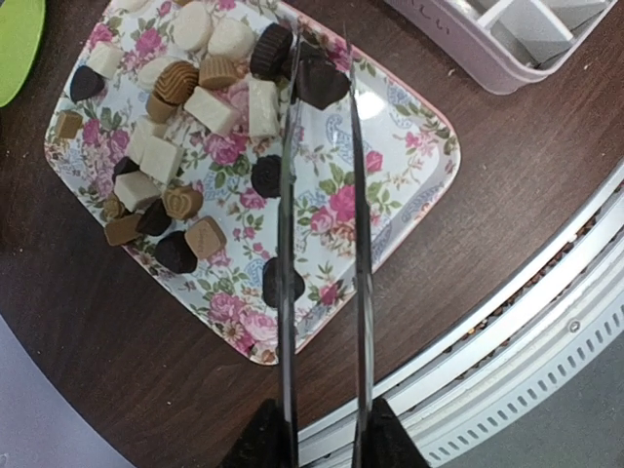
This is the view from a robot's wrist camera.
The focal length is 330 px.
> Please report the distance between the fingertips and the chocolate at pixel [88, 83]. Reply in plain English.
Straight-line range from the fingertips to the chocolate at pixel [88, 83]: 0.284 m.
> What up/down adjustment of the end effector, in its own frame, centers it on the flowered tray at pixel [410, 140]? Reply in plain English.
The up/down move of the end effector in its own frame that lines it up with the flowered tray at pixel [410, 140] is 0.065 m up.
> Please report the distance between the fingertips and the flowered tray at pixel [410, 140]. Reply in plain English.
Straight-line range from the fingertips to the flowered tray: 0.165 m.
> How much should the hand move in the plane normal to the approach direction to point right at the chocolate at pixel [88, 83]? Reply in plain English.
The in-plane displacement from the gripper axis to the chocolate at pixel [88, 83] amounts to 0.192 m left and 0.123 m up.
